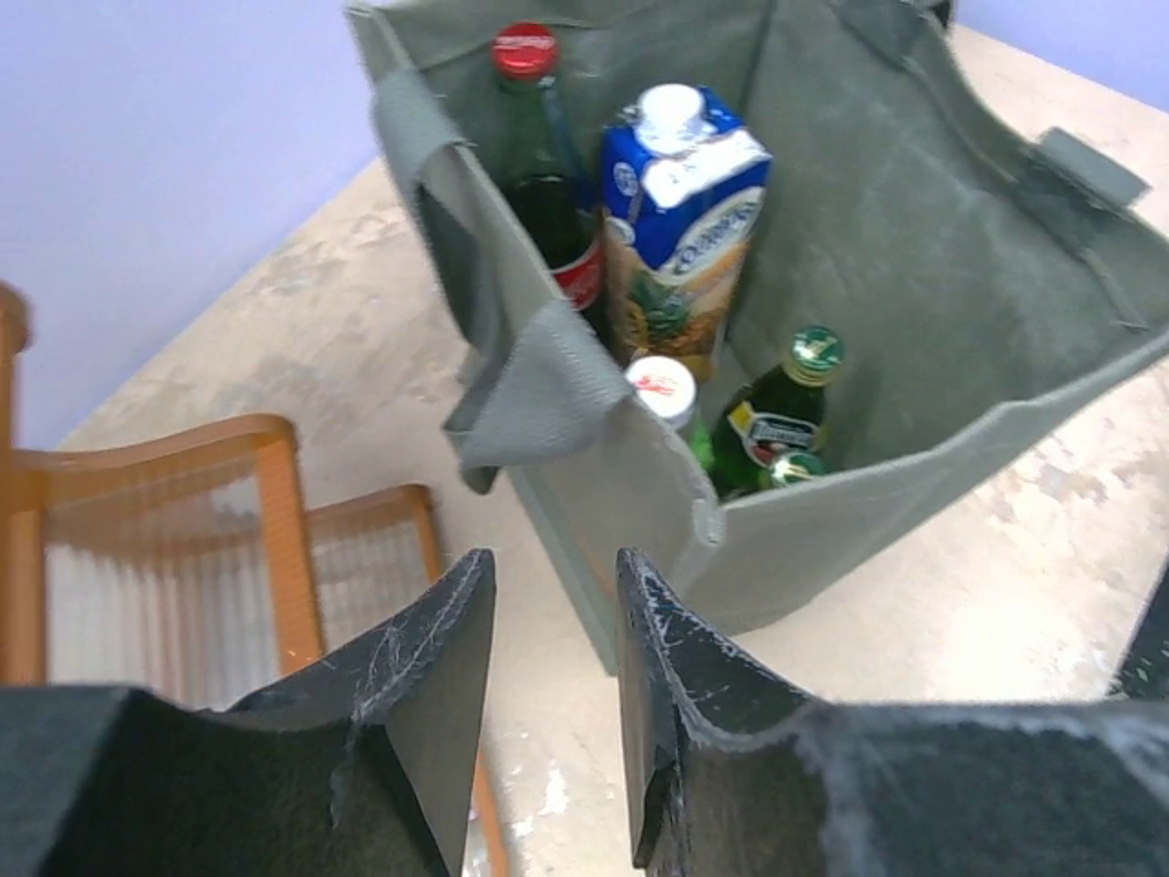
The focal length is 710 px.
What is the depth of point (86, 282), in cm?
49.7
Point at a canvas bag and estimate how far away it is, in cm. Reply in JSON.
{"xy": [989, 278], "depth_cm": 31.5}
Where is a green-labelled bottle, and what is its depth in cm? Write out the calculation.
Location: (773, 419)
Endpoints: (749, 387), (813, 450)
Size in pixels = √((813 − 749)² + (450 − 387)²) = 90 px
Actual size ≈ 5.1 cm
Distance from the camera = focal length × actual size / size in pixels = 710 × 5.1 / 90 = 40.2 cm
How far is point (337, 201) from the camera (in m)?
0.63
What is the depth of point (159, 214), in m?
0.51
